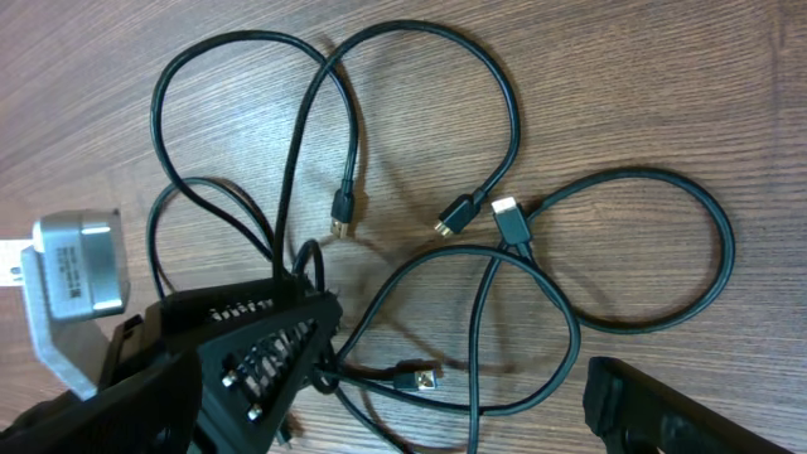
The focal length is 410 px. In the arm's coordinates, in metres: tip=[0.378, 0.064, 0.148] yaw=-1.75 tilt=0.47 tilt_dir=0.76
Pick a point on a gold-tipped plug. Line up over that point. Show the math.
Gold-tipped plug: at (423, 376)
Spot straight below the gripper: (500, 250)
Error right in the image: about -0.047 m
Error up in the image: about -0.092 m
Image right, in the arm's axes = (cos(yaw), sin(yaw)) = (cos(-1.75), sin(-1.75)) = (-0.178, -0.984)
Image up, in the arm's axes = (-sin(yaw), cos(yaw)) = (0.984, -0.178)
Move = error right * image right + error up * image up = -0.047 * (-0.178, -0.984) + (-0.092) * (0.984, -0.178) = (-0.082, 0.063) m
Goal = tip + move = (0.378, 0.064) + (-0.082, 0.063) = (0.296, 0.127) m
Distance to move = sqrt((-0.082)^2 + 0.063^2) = 0.103 m
Already lined up (within 0.02 m)? 0.103 >= 0.02, so no
